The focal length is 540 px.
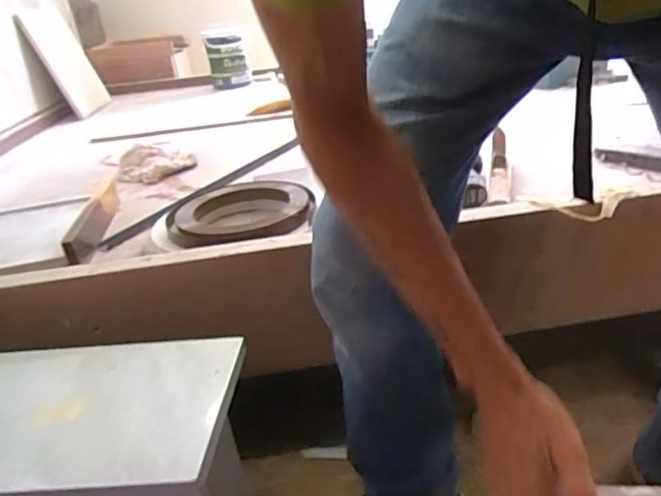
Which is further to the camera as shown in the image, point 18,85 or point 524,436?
point 18,85

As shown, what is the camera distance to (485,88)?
486 millimetres

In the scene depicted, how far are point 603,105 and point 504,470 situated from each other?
1.508m

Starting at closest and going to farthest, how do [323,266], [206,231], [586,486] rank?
[586,486] < [323,266] < [206,231]

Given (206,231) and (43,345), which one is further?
(206,231)

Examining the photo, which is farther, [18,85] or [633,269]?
[18,85]

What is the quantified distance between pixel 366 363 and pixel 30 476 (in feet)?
1.079

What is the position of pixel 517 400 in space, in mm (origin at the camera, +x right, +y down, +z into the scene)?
(143, 116, 398)

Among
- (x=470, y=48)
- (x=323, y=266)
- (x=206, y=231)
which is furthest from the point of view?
(x=206, y=231)

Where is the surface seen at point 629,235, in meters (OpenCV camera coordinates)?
(0.504, -0.021, 0.874)

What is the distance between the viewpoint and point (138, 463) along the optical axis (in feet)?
1.610

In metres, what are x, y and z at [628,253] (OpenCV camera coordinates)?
(0.505, 0.009, 0.877)

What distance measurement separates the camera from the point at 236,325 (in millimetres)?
702

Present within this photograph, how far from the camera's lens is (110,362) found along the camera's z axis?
2.096 feet

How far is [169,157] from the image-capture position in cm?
135.2

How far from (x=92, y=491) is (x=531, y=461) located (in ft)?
1.240

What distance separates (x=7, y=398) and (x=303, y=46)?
50.5cm

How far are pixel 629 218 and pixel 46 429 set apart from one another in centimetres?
89.0

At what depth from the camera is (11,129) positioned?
193.0 centimetres

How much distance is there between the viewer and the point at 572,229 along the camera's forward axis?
2.535 feet

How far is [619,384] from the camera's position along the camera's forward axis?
81.1 cm

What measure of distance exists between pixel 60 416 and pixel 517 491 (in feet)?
1.464

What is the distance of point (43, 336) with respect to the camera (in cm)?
71.8
